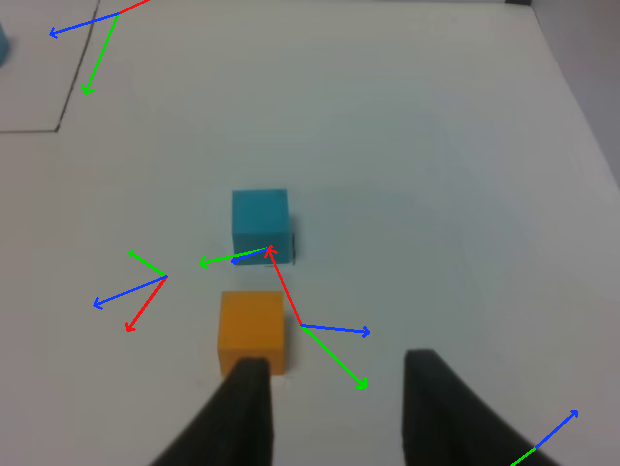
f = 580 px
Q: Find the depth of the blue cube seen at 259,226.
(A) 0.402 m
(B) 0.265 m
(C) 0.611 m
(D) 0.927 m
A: (A) 0.402 m
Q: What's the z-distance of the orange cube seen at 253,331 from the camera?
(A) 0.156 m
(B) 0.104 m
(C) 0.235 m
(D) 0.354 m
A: (D) 0.354 m
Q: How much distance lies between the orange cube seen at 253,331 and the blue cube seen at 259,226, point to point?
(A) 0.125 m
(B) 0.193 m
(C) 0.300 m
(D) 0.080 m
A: (D) 0.080 m
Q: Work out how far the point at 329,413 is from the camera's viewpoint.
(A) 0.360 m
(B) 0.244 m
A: (A) 0.360 m
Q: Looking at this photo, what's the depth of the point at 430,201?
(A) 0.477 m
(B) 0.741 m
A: (A) 0.477 m
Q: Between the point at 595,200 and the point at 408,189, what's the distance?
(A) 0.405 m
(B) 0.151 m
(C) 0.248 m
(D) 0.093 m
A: (B) 0.151 m
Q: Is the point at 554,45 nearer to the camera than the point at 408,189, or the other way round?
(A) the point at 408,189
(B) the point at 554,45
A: (A) the point at 408,189
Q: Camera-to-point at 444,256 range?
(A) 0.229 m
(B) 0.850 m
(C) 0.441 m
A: (C) 0.441 m
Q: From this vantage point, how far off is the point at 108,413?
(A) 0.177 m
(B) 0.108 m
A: (B) 0.108 m
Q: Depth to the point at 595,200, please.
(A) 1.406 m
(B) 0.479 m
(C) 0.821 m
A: (B) 0.479 m
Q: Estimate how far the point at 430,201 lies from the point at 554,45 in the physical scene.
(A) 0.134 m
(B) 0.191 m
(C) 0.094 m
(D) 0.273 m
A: (D) 0.273 m
